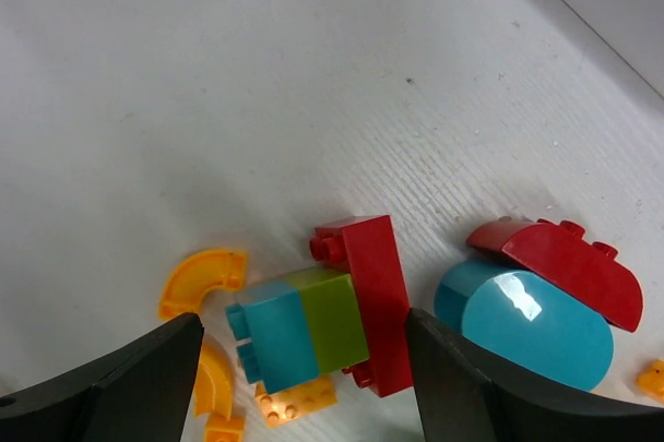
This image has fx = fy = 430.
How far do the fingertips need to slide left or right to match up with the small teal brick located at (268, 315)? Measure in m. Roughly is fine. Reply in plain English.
Around 0.01 m to the left.

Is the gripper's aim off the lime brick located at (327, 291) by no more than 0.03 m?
yep

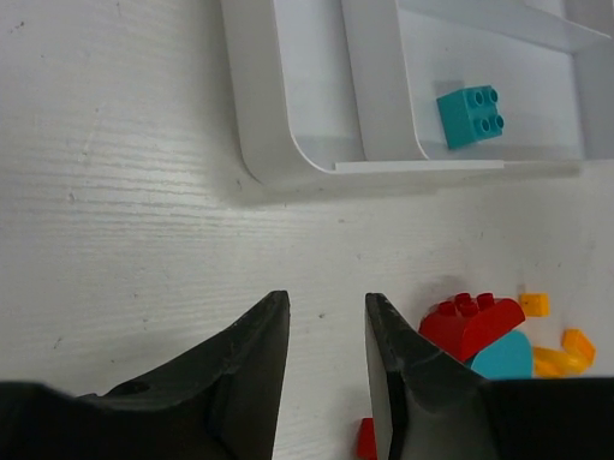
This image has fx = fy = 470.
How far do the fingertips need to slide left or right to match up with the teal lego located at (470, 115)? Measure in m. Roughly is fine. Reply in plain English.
Around 0.08 m to the right.

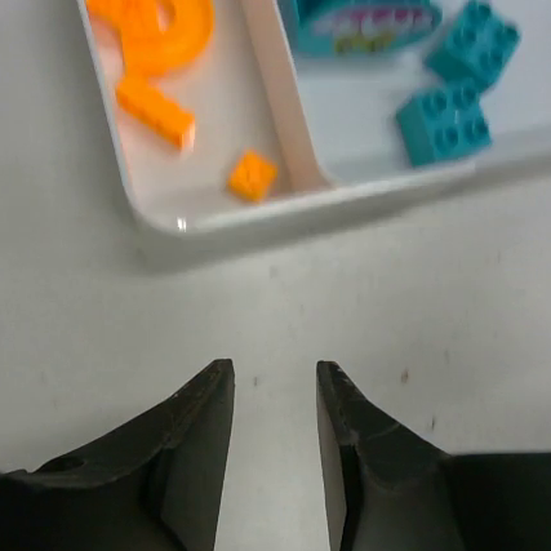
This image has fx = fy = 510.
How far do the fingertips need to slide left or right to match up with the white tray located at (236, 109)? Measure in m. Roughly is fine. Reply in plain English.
Around 0.02 m to the left.

